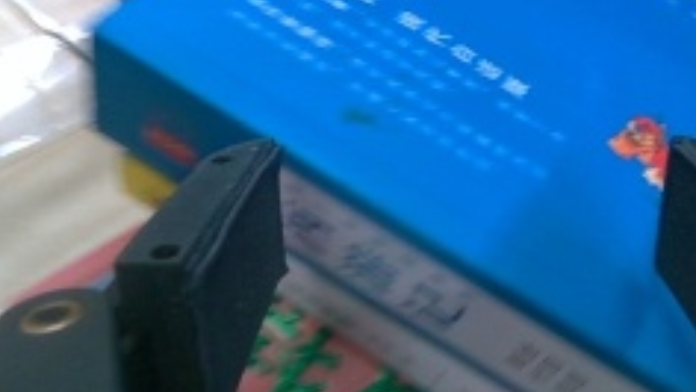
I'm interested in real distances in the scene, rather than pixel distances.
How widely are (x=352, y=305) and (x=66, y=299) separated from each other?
75 mm

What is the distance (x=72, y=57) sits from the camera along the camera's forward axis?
9.61 inches

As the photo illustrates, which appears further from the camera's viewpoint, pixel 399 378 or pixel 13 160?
pixel 13 160

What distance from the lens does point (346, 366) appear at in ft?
0.452

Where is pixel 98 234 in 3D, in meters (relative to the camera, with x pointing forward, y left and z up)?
(0.207, 0.076, -0.011)

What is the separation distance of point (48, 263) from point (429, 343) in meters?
0.126

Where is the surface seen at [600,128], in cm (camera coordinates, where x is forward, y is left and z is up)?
(13.6, -5.6, 1.5)

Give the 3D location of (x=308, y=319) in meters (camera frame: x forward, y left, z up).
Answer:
(0.142, 0.008, -0.026)

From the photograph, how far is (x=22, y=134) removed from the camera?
0.726 feet

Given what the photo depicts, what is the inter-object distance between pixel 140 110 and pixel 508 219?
7.4 cm

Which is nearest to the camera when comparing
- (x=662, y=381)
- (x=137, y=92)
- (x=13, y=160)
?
(x=662, y=381)

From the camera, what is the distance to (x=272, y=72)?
0.125m

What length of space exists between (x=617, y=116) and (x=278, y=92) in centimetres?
7.6

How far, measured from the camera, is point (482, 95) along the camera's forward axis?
0.133 m

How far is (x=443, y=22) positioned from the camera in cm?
14.3

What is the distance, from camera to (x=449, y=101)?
130 millimetres

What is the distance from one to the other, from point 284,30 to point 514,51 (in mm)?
53

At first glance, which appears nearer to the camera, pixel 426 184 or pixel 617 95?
pixel 426 184

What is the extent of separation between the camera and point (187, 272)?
6.3 cm

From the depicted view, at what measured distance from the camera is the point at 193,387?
0.066 m

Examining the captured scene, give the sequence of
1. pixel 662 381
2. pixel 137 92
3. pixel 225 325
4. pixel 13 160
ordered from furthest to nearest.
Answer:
pixel 13 160 > pixel 137 92 > pixel 662 381 > pixel 225 325

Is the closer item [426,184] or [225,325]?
[225,325]
